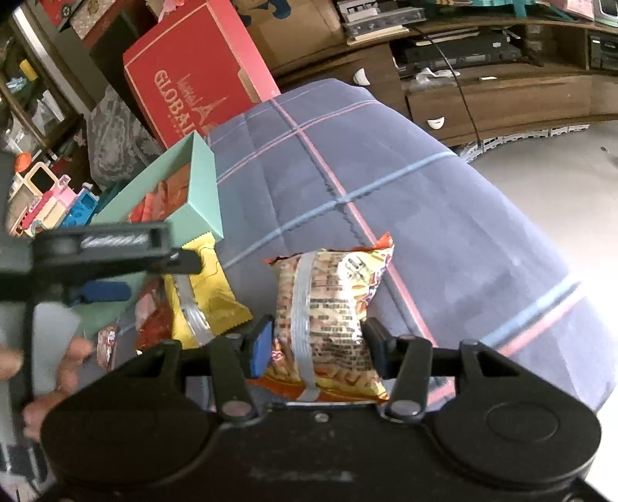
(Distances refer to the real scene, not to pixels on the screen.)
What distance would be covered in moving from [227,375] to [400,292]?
13.3 centimetres

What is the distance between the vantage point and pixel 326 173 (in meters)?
0.282

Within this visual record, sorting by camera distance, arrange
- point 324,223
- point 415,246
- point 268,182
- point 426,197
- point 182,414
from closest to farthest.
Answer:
point 182,414 < point 415,246 < point 426,197 < point 324,223 < point 268,182

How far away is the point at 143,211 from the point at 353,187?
1.187ft

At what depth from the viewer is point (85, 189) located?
89.6 centimetres

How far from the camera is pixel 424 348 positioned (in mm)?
81

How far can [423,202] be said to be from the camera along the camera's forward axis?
0.707ft

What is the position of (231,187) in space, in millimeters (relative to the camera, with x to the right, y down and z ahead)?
(-112, -85, 346)

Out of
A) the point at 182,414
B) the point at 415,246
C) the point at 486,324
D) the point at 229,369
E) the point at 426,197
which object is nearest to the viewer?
the point at 182,414

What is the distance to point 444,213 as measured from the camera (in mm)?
202

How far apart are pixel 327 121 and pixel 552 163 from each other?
0.903 metres

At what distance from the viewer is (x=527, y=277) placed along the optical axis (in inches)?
5.80

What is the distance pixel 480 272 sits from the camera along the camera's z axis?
0.536 feet

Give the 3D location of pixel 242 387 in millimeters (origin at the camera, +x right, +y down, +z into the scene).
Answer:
(-19, 32, 63)

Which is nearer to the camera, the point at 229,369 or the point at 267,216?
the point at 229,369

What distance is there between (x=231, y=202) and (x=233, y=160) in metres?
0.106

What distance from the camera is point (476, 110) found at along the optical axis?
646mm

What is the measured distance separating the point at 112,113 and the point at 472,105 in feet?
4.383

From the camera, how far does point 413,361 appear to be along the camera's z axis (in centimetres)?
7.5

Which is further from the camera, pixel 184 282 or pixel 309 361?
pixel 184 282

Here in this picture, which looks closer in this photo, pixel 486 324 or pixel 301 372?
pixel 301 372

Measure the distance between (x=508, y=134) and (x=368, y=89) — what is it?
0.466 metres

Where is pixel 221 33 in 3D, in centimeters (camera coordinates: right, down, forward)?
(-22.3, -49.9, 47.6)
